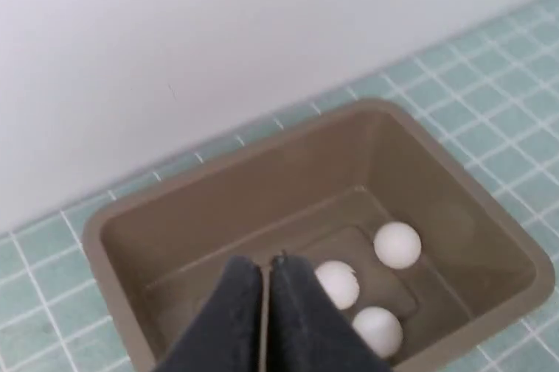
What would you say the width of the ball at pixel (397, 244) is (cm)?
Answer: Approximately 4 centimeters.
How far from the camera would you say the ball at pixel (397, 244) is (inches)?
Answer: Maybe 23 inches.
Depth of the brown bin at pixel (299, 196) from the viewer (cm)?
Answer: 62 centimeters from the camera.
